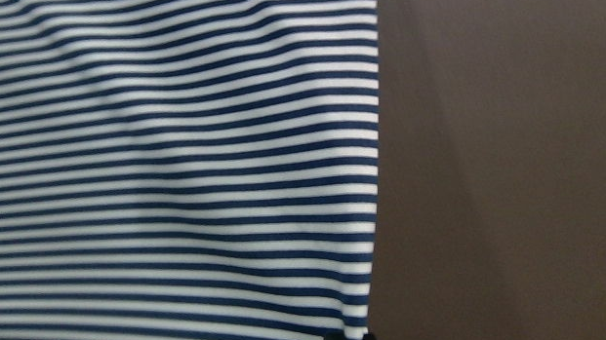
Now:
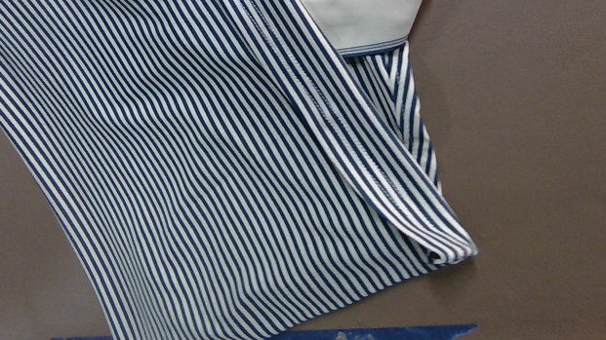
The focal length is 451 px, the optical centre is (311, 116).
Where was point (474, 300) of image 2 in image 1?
out of view
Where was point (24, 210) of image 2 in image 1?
out of view
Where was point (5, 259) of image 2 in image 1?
out of view
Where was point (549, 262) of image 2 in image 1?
out of view
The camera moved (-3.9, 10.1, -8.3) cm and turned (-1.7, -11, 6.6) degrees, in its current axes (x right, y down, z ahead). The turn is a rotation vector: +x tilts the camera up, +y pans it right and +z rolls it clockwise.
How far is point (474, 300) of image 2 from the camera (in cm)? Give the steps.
Same point in image 1: out of view, so can't triangulate
Estimated depth ≈ 27.7 cm
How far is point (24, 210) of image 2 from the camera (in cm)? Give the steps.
Same point in image 1: out of view, so can't triangulate
Estimated depth ≈ 40.4 cm
